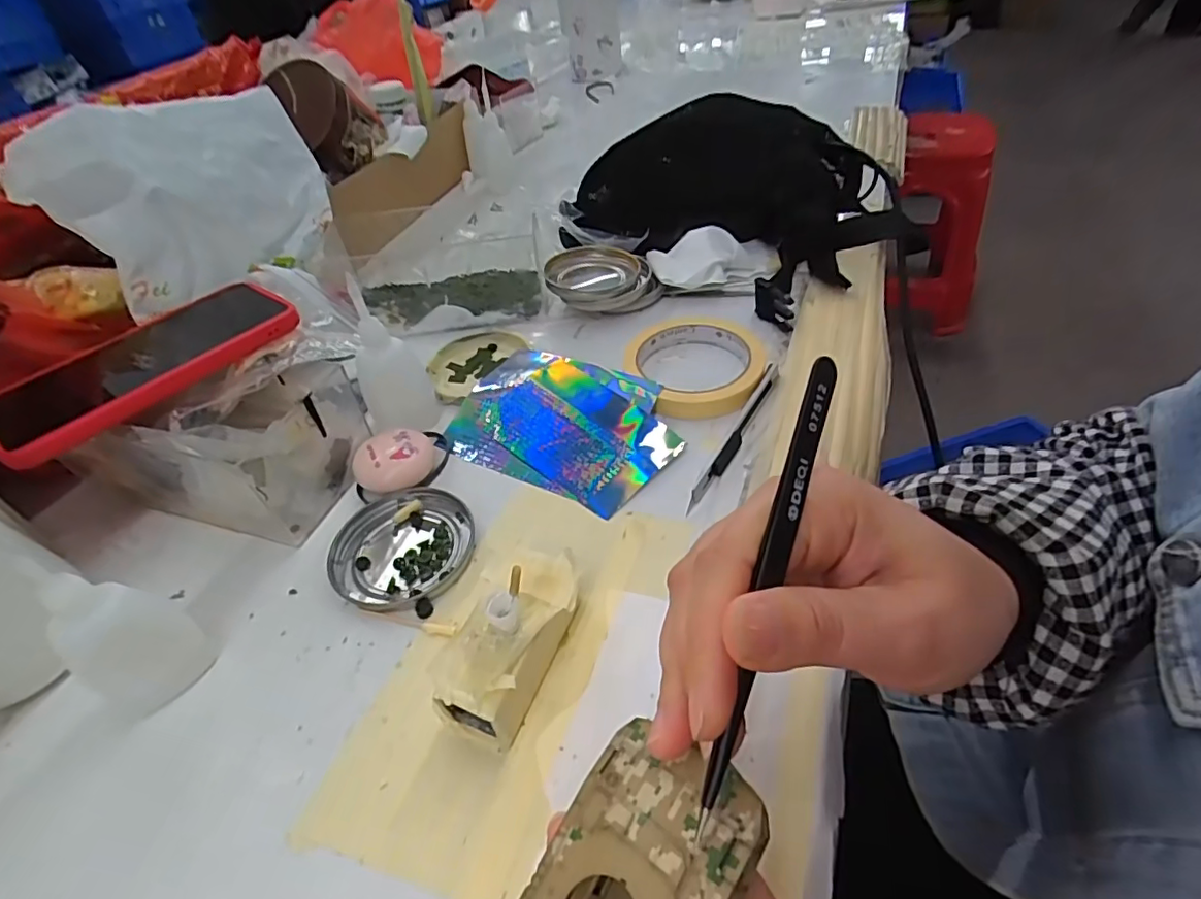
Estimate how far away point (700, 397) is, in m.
0.412
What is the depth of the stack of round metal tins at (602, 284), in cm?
50.5
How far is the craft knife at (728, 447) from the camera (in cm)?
37.3
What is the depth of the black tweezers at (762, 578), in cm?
16.2
